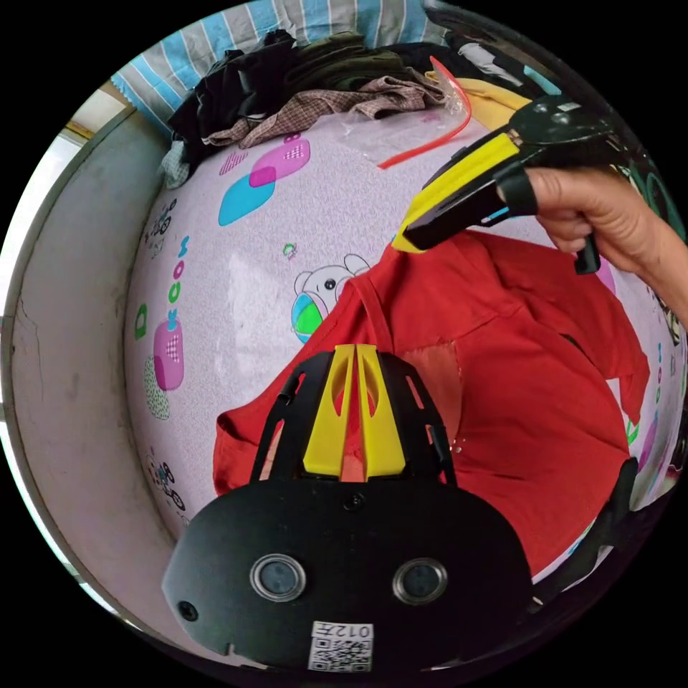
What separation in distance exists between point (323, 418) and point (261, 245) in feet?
0.778

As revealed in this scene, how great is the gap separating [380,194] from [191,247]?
320 mm

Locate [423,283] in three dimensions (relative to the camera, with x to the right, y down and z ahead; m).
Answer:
(0.072, -0.062, 0.174)

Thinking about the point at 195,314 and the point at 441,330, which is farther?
the point at 195,314

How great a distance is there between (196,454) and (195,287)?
10.18 inches

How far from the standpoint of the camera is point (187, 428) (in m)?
0.242

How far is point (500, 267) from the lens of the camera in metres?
0.157

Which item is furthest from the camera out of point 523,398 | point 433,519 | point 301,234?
point 301,234

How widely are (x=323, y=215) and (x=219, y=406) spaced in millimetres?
270

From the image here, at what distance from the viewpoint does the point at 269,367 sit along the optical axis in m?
0.209

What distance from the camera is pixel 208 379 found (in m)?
0.231

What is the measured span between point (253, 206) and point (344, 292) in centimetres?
21.6

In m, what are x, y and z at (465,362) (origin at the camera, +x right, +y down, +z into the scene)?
(0.106, 0.011, 0.162)

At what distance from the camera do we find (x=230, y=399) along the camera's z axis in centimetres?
22.1

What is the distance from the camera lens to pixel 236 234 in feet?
0.780

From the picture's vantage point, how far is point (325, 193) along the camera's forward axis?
210 mm

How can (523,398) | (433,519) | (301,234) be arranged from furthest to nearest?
(301,234) → (523,398) → (433,519)

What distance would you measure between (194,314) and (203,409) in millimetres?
138

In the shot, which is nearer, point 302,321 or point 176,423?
point 302,321

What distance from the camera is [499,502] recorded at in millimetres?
138

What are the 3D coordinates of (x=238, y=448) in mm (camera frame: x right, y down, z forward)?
(-132, 119, 208)

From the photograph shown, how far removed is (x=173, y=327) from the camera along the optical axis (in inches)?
10.18
